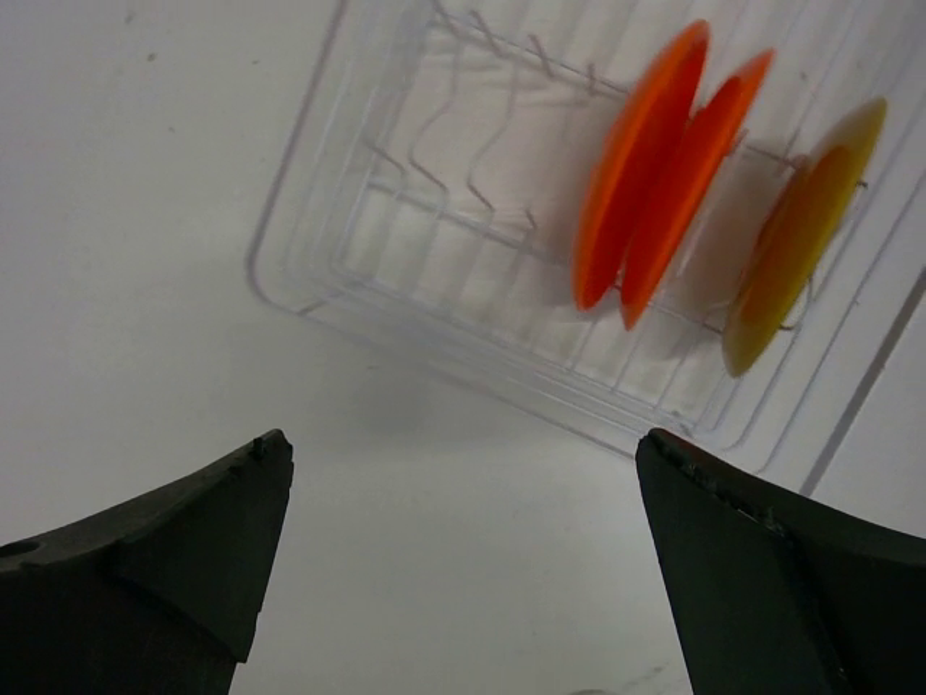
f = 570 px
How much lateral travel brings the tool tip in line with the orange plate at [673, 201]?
0.087 metres to the right
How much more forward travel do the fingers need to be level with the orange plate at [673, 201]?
0.119 metres
